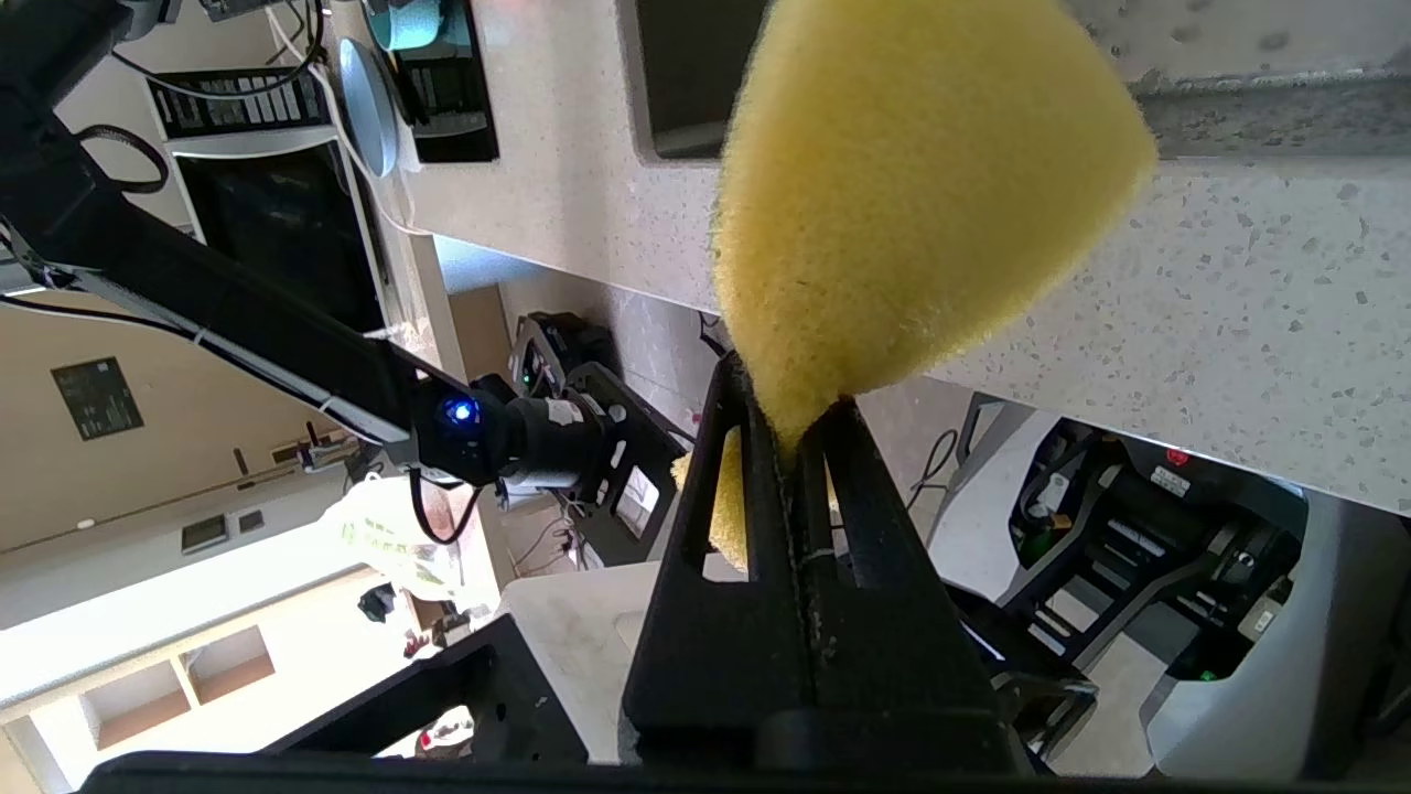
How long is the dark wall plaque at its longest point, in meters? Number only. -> 0.29
